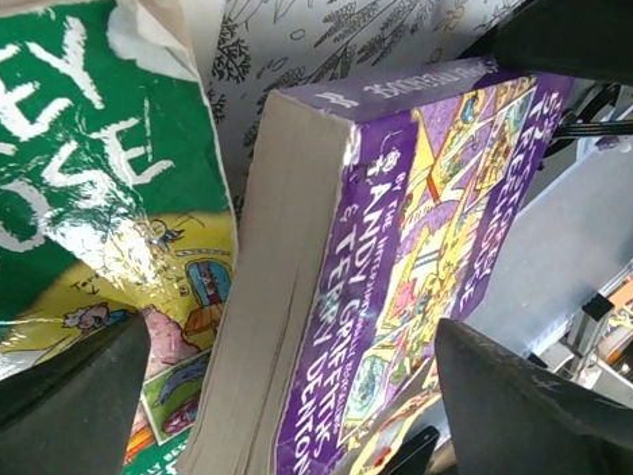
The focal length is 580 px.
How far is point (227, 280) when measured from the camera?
150 mm

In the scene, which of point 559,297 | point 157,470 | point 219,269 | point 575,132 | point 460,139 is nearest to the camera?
point 219,269

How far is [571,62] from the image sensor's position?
18.4cm

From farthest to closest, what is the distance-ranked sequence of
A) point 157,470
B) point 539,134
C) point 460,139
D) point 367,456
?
point 367,456
point 539,134
point 157,470
point 460,139

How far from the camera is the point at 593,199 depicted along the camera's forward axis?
1.504ft

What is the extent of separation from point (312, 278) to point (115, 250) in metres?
0.044

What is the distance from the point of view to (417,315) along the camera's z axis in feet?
0.692

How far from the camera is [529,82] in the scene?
20.1 cm

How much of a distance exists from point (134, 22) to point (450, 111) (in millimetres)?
87

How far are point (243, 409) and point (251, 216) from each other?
56mm

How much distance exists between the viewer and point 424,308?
214 millimetres

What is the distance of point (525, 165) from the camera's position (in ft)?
0.808

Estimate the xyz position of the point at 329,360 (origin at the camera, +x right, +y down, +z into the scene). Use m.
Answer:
(0.004, 0.034, 0.160)

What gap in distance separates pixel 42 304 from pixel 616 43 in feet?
0.569

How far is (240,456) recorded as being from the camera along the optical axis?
164 millimetres

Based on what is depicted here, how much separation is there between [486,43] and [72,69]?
192mm

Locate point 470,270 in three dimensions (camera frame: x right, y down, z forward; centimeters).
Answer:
(6.4, 1.4, 24.5)

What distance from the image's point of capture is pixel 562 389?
0.098 meters

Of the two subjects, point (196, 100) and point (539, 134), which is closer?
point (196, 100)

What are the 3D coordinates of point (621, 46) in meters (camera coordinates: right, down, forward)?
(0.091, -0.057, 0.176)

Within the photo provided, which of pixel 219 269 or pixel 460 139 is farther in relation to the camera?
pixel 460 139

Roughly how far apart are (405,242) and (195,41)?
0.081m

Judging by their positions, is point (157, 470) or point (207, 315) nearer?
point (207, 315)
